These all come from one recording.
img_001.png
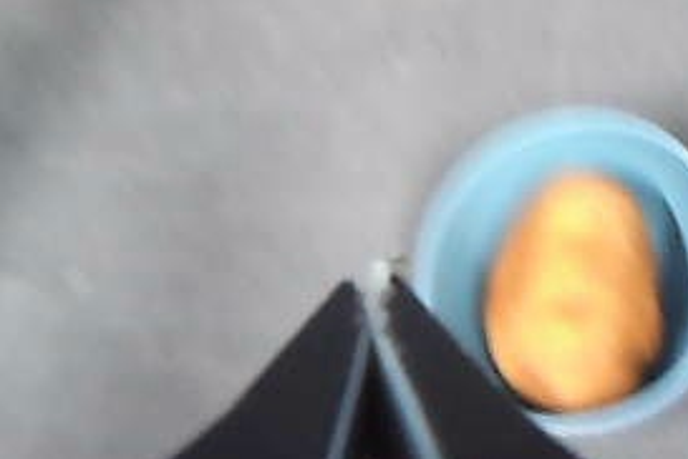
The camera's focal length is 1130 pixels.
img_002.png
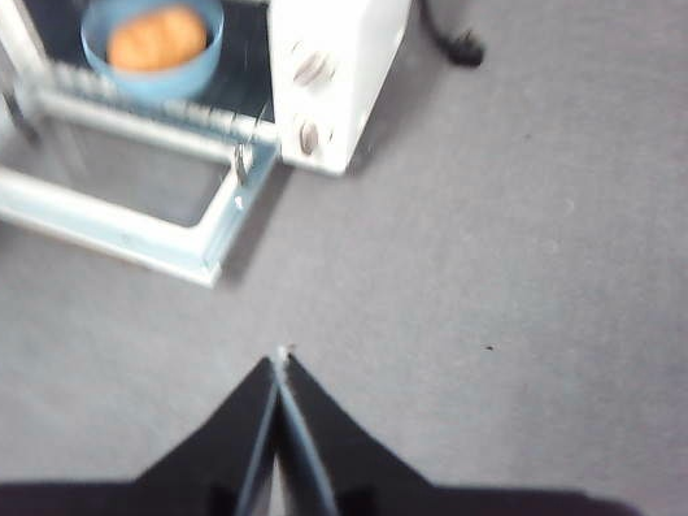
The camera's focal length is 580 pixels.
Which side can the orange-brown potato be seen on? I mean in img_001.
Right
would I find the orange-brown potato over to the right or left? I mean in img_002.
Left
